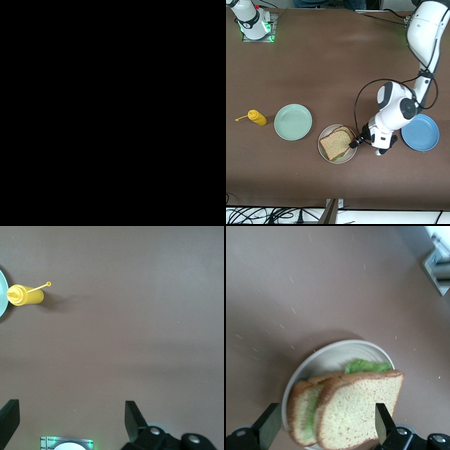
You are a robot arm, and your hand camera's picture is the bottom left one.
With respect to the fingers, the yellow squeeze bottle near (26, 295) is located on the left.
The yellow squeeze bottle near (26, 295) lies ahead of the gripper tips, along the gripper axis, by 0.274 m.
